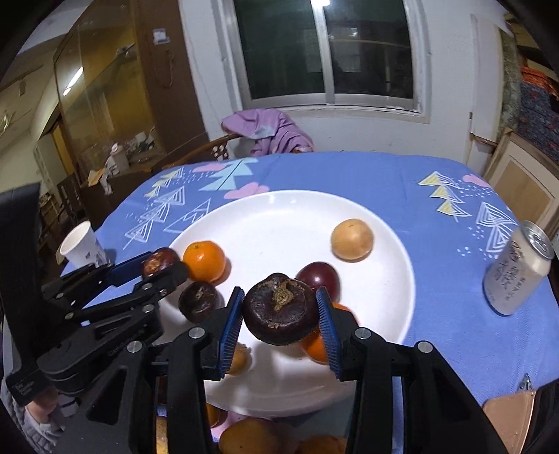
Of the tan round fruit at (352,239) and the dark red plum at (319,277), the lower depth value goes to the dark red plum.
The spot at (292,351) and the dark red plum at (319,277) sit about 0.064 m from each other.
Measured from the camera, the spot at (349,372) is 0.063 m away.
